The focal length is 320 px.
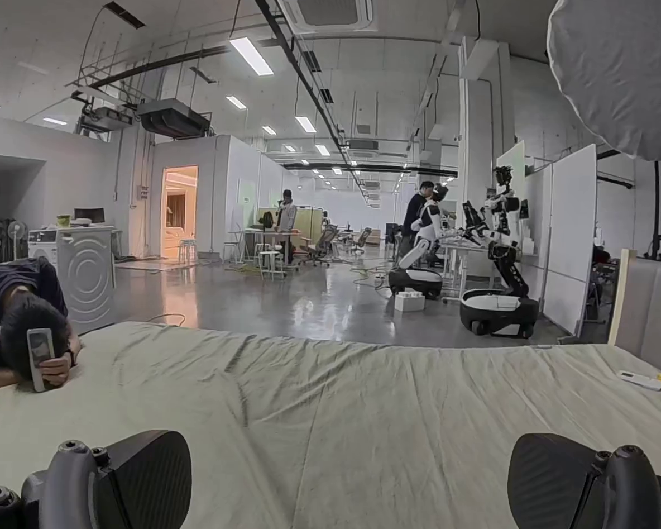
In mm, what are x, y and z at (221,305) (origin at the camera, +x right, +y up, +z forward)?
(-1276, -469, 3560)

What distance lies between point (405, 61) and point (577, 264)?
223.40 inches

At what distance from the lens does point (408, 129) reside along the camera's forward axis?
730.6cm

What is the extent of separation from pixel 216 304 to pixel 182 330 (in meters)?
2.633

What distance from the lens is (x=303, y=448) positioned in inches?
18.78

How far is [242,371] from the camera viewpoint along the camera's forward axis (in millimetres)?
769

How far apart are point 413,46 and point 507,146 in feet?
9.232

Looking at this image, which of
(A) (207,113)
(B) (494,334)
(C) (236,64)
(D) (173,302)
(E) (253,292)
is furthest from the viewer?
(A) (207,113)

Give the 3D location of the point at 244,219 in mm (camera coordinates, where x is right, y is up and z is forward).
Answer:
(-2085, 1110, 7547)

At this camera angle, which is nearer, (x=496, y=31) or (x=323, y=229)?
(x=496, y=31)

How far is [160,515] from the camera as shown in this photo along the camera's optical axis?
64 millimetres

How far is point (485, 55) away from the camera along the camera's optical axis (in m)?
3.452

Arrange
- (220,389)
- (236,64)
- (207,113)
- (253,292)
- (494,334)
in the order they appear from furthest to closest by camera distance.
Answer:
(207,113) > (236,64) > (253,292) > (494,334) > (220,389)

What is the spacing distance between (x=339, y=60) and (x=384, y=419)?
745.7cm

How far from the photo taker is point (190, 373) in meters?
0.729

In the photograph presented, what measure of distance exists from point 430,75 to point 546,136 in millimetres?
2943

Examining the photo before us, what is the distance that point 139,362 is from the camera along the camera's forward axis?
2.468ft

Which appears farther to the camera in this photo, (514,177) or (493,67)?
(493,67)

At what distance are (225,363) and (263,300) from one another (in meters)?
3.105

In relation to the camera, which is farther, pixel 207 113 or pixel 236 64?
pixel 207 113

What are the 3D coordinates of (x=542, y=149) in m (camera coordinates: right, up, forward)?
(4.654, 2.657, 5.774)

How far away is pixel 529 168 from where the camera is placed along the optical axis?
3.675 meters

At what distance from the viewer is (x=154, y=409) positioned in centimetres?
54.6
